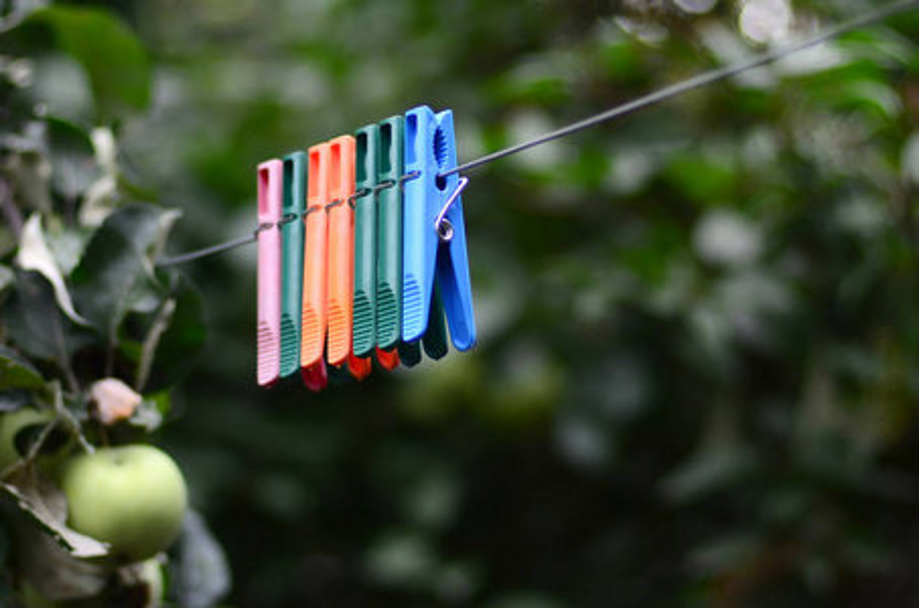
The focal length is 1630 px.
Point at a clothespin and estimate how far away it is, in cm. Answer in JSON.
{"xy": [390, 240], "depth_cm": 50.6}
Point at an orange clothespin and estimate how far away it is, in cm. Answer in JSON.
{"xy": [341, 248], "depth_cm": 52.1}
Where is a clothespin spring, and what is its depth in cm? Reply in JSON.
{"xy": [441, 215], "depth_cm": 50.2}
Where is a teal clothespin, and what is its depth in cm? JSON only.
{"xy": [293, 262], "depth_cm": 54.5}
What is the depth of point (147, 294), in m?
0.59
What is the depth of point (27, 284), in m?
0.59
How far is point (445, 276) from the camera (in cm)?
51.4
